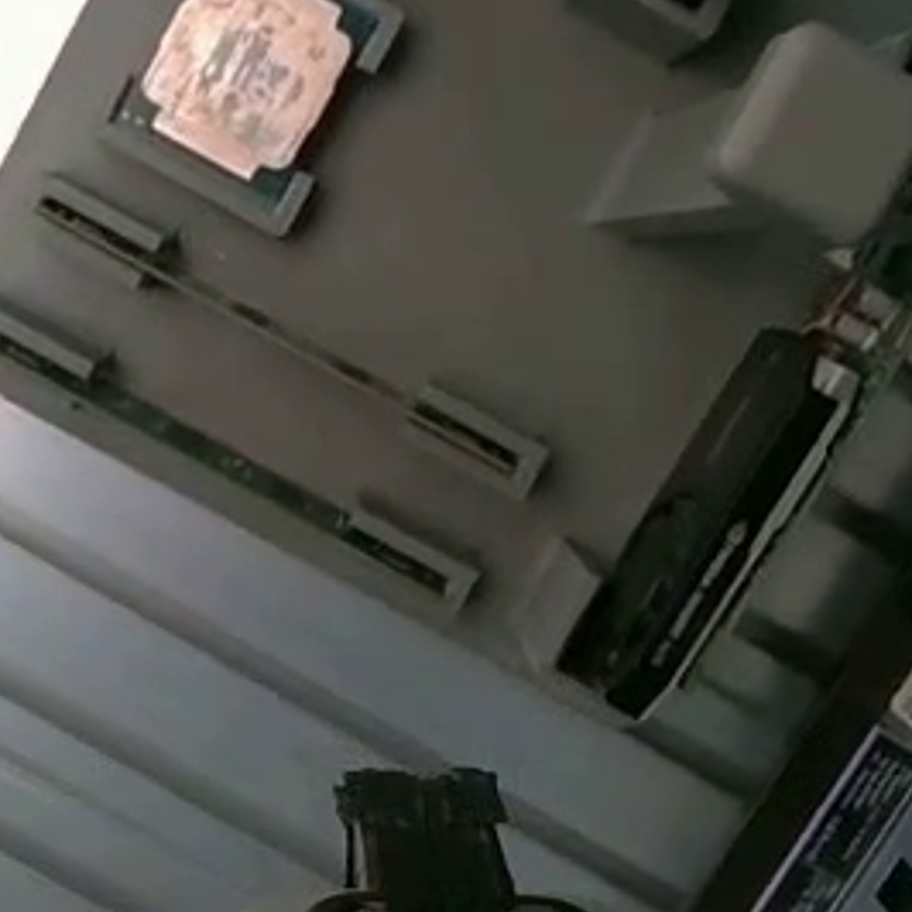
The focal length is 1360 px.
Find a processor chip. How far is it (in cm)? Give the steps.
Position in the image: (252, 53)
Endpoints: (170, 27), (324, 110)
Size in pixels = √((324 - 170)² + (110 - 27)²) = 175 px
True size ≈ 4.3 cm
Depth = focal length · true size / size in pixels = 1360 · 4.3 / 175 = 33.4 cm
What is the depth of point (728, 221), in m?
0.250
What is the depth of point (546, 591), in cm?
35.1
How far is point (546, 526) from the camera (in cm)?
35.8
